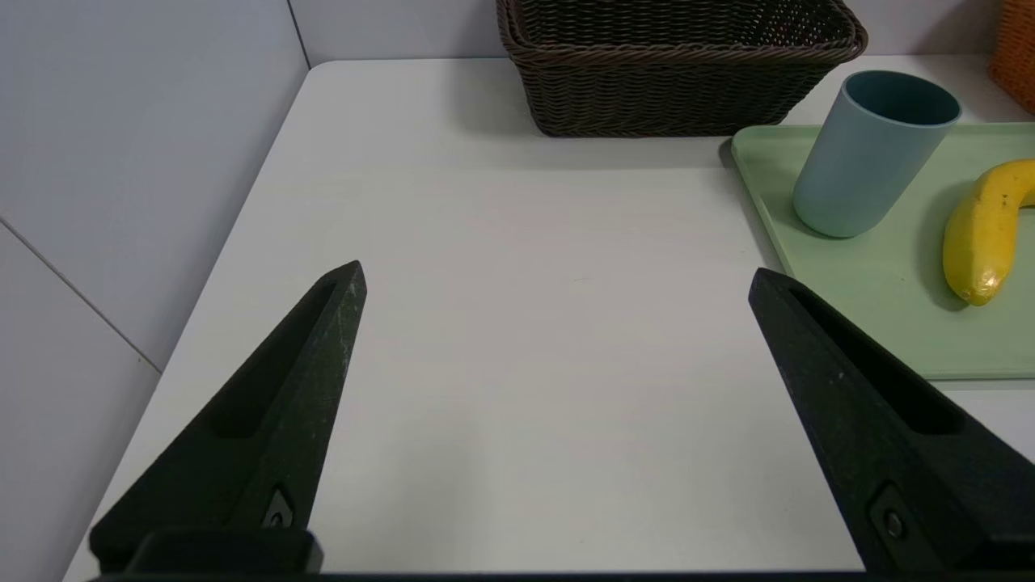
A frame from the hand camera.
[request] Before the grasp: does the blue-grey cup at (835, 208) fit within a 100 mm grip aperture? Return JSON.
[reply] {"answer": true}
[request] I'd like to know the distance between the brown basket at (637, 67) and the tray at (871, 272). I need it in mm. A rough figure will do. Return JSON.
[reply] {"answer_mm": 234}
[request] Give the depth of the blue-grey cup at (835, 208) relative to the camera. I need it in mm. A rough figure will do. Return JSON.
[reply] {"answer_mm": 382}
